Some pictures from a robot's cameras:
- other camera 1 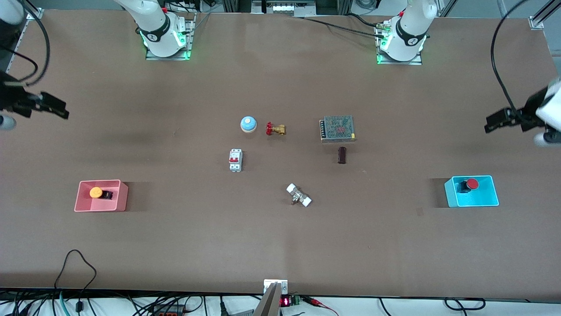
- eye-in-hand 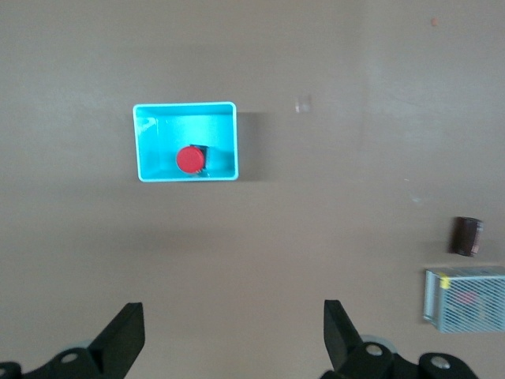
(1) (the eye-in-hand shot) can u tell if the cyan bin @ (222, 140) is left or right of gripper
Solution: left
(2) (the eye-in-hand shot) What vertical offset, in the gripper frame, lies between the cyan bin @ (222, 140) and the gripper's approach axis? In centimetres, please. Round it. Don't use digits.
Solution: twelve centimetres up
